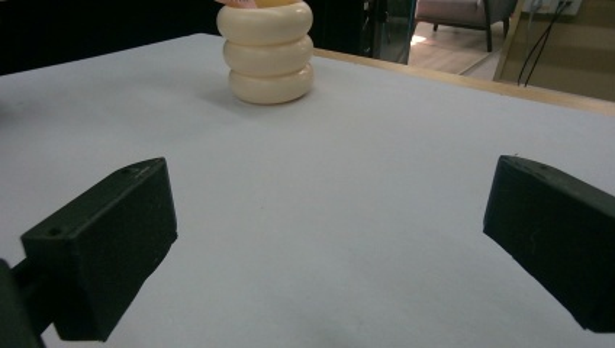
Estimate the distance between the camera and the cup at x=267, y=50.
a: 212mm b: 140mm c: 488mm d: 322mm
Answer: d
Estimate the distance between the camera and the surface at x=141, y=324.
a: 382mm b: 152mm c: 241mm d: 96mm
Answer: b
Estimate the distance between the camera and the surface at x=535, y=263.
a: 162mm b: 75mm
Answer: b
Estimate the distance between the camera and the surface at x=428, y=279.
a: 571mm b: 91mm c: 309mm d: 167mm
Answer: d
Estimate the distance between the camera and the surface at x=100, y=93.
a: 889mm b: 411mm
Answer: b
